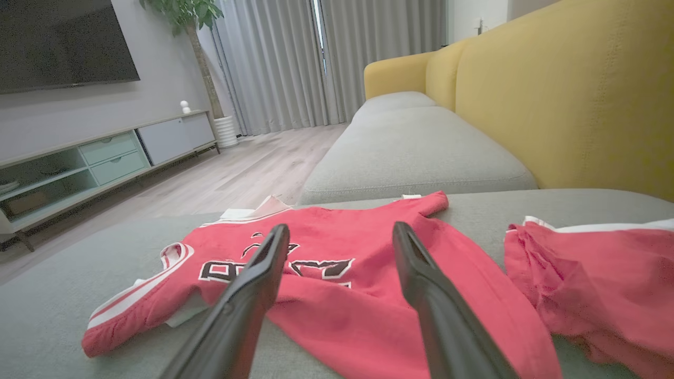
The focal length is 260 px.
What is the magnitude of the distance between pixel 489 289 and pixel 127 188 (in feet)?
9.508

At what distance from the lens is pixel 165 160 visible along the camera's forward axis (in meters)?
2.245

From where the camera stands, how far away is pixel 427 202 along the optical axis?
0.363 m

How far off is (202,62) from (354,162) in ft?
10.286

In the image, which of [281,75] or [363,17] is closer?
[363,17]

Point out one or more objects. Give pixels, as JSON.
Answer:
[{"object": "garment", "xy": [337, 279]}]

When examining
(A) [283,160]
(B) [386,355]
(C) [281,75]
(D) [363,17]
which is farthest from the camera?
(C) [281,75]

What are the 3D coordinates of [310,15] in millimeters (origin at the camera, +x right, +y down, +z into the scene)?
(-331, -2389, 3106)

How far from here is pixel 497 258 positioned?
0.859 feet

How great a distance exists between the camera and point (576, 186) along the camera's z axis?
499 mm

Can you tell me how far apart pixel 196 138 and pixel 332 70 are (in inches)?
74.57

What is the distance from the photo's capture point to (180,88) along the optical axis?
2.890 metres

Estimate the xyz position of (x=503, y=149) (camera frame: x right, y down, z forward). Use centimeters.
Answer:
(43.3, -16.3, 67.4)

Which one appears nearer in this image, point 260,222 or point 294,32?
point 260,222

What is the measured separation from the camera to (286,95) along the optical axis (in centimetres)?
358.6

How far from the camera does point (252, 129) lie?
3.862 meters

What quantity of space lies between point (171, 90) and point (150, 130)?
0.962 meters

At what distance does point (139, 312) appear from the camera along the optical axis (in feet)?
0.775
